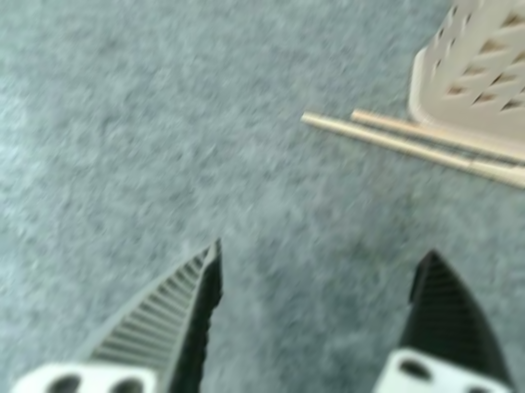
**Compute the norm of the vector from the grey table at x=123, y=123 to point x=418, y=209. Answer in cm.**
16.0 centimeters

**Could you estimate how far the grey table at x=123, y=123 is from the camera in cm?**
20.0 centimeters

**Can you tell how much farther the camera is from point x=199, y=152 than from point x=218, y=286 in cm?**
7.2 centimeters

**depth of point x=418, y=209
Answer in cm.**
18.6 centimeters

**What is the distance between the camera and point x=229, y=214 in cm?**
18.4 centimeters

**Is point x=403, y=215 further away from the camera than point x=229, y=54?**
No

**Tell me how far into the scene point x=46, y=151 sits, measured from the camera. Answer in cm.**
19.3 centimeters

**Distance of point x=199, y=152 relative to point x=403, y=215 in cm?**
10.9 centimeters

